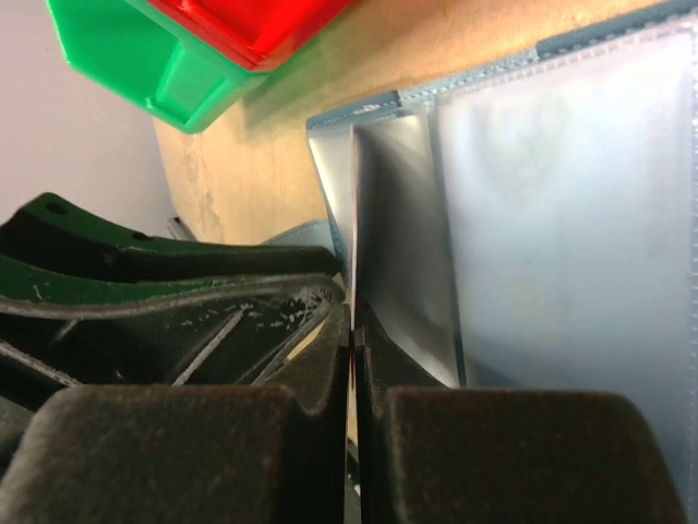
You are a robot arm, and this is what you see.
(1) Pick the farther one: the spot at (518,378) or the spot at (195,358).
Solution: The spot at (195,358).
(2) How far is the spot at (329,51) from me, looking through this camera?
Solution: Approx. 15.3 cm.
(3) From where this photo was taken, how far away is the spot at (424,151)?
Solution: Approx. 11.2 cm.
